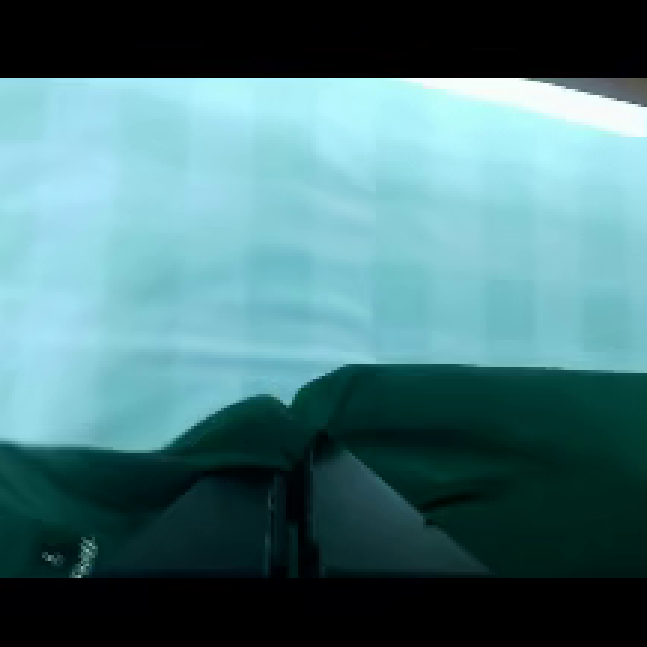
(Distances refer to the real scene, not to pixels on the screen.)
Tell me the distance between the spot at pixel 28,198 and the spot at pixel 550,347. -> ~33.0 centimeters
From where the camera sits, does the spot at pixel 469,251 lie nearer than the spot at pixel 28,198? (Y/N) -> N
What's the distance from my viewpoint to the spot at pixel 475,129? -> ~47.9 centimeters
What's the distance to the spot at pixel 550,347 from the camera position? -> ~47.3 centimeters
